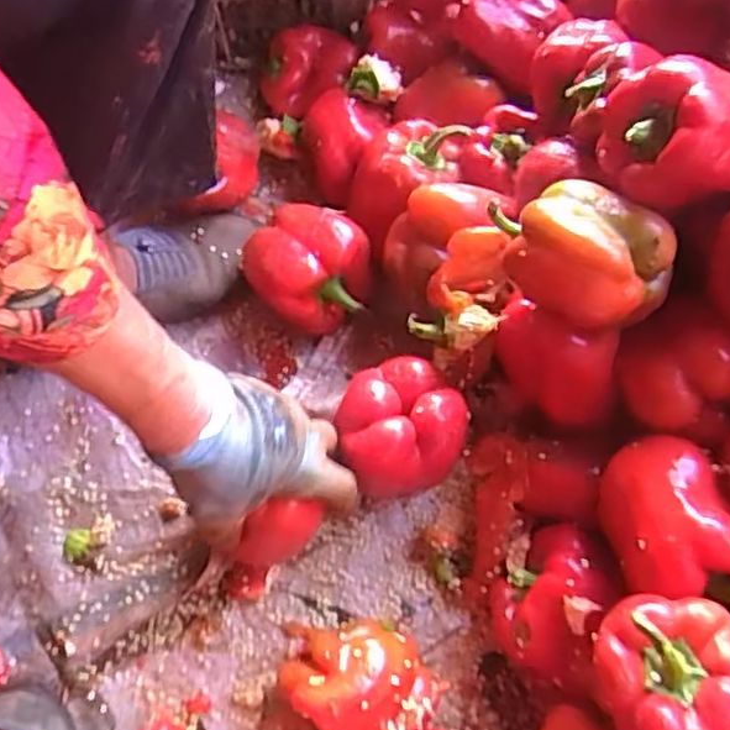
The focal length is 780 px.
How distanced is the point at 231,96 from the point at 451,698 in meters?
0.580

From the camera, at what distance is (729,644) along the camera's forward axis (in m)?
0.420

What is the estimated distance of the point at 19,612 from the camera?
1.947 feet

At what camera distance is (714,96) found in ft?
1.444

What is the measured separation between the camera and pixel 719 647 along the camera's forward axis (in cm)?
42.0

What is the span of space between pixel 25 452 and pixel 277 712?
0.288 meters

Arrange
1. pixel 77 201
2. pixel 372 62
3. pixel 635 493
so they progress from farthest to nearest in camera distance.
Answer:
1. pixel 372 62
2. pixel 635 493
3. pixel 77 201

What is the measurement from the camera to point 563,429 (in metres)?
0.587

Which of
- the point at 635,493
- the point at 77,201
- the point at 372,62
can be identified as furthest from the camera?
the point at 372,62

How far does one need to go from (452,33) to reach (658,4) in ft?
0.566

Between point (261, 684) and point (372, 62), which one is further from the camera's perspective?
point (372, 62)

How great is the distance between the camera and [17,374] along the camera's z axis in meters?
0.659

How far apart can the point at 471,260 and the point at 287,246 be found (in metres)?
0.147

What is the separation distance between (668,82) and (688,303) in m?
0.154

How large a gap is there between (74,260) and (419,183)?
0.315m

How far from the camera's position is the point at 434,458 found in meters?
0.551

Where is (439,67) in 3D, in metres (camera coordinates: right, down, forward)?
(0.064, -0.256, 0.661)

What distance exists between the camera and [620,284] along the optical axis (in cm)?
45.7

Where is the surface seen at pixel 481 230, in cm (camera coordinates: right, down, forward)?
(8.4, -9.7, 55.8)

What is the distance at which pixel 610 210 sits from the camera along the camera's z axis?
47.1 centimetres

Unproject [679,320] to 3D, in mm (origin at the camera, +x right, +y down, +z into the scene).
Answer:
(214, -30, 524)

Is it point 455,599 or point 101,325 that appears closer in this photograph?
point 101,325

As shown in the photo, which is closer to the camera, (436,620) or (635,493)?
(635,493)
